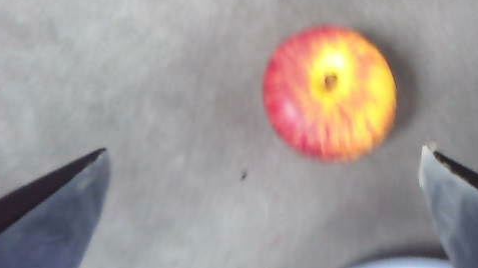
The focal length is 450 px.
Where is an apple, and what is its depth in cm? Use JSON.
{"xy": [329, 82], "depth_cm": 22.6}
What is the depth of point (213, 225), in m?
0.286
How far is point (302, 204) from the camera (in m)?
0.279
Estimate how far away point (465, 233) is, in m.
0.110
